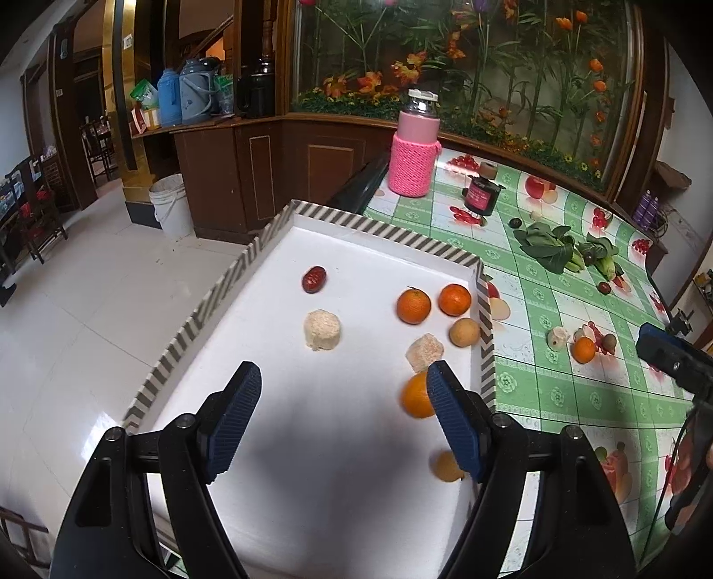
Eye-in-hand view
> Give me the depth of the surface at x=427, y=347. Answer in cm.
20.4 cm.
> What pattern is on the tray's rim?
The tray's rim has diagonal dark and light stripes.
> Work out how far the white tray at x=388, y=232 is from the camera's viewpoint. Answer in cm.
28.8 cm.
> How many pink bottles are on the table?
There is one pink bottle on the table.
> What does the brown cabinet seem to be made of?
The brown cabinet seems to be made of wood.
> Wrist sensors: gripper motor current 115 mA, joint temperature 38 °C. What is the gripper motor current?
115 mA
